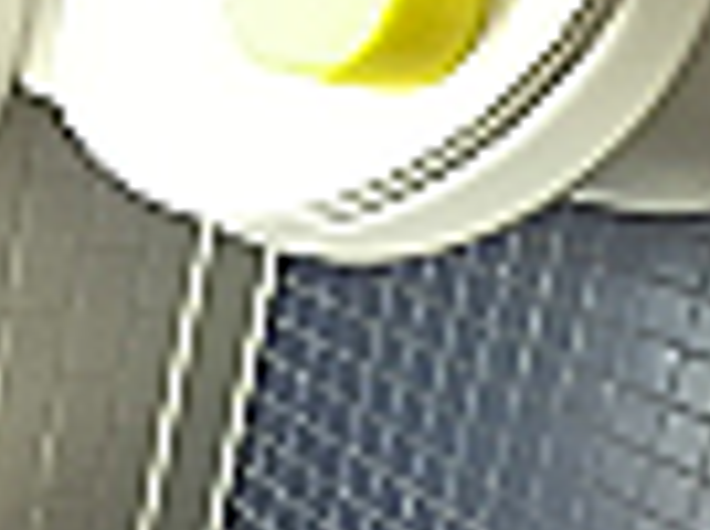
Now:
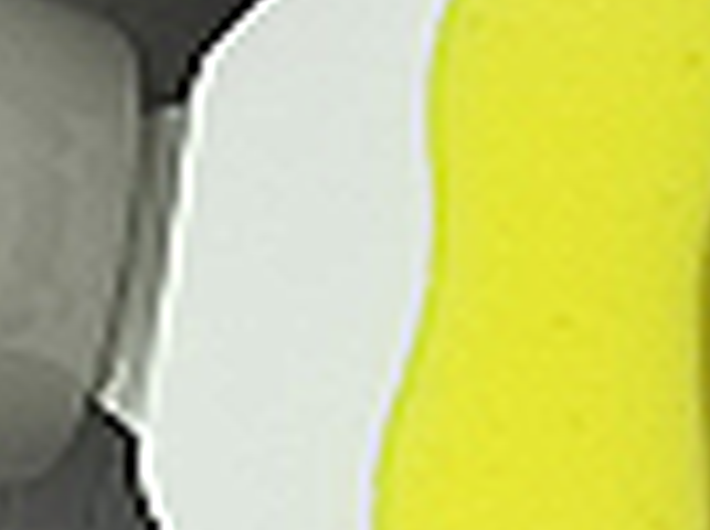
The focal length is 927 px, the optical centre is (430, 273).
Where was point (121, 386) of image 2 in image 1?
[40, 63]
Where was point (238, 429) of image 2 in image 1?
[135, 42]
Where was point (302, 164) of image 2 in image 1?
out of view
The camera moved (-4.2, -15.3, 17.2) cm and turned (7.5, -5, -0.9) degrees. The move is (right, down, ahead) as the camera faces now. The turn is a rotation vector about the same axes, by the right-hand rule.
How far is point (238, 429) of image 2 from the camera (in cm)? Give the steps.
In image 1: (135, 42)
Lens distortion: small
Corrected for the turn = (135, 42) rotated by (-7.5, 5, 0.9) degrees = (230, 168)
Parallax in y = 168 - 429 = -261 px
Pixels from centre = 168 - 273 = -105 px
Depth = (focal length * move down - pixels from centre * move ahead) / parallax = (927 * (-15.3) - (-105) * 17.2) / (-261) = (-14183.1 - (-1806)) / (-261) = -12377.1 / (-261) = 47.4 cm
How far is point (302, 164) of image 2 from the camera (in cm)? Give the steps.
In image 1: out of view, so can't triangulate
Depth ≈ 45.7 cm
